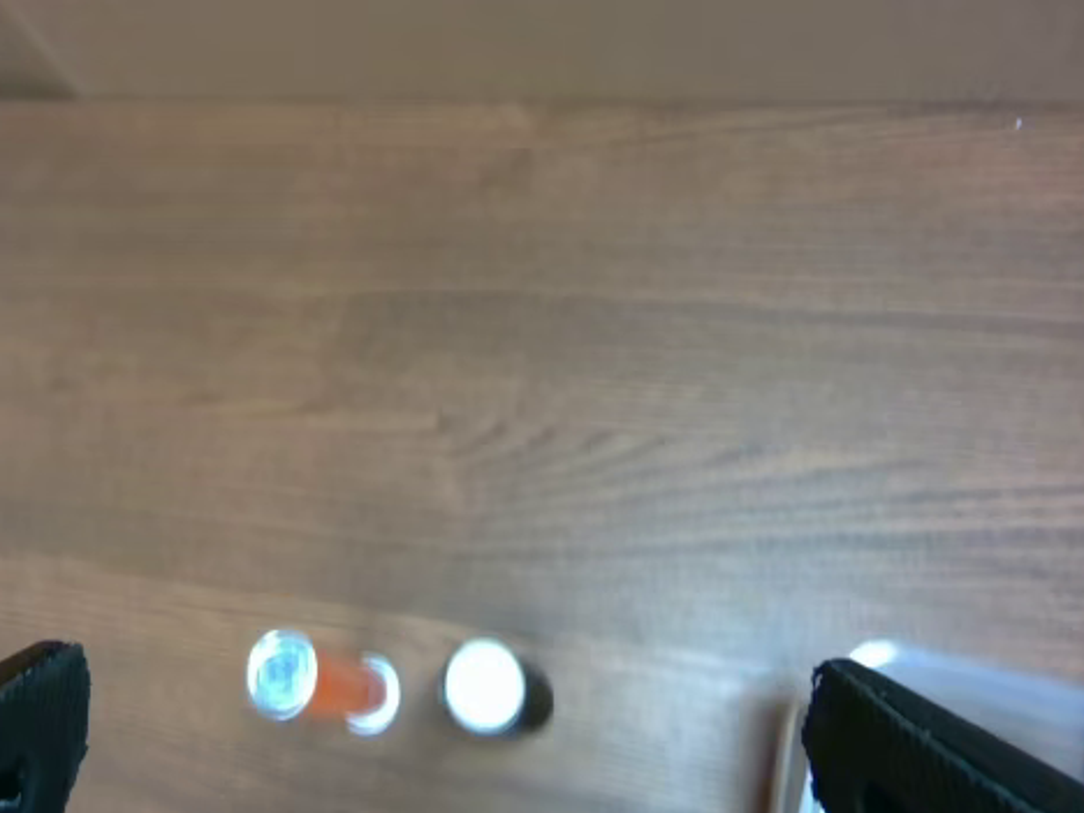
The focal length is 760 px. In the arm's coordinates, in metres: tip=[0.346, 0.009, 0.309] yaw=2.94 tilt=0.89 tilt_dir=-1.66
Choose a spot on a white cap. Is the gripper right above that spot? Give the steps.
White cap: at (485, 672)
Where the gripper would land: (524, 738)
Error right in the image ≈ -0.010 m
Error up in the image ≈ 0.021 m
Image right, in the arm's axes = (cos(yaw), sin(yaw)) = (cos(2.94), sin(2.94)) = (-0.980, 0.200)
Image up, in the arm's axes = (-sin(yaw), cos(yaw)) = (-0.200, -0.980)
Move = error right · image right + error up · image up = -0.010 · (-0.980, 0.200) + 0.021 · (-0.200, -0.980) = (0.006, -0.023) m
New position = tip + move = (0.346, 0.009) + (0.006, -0.023) = (0.352, -0.014) m
Distance to move = √(0.006² + (-0.023)²) = 0.024 m
Lined up (within 0.02 m)? 0.024 ≥ 0.02, so no
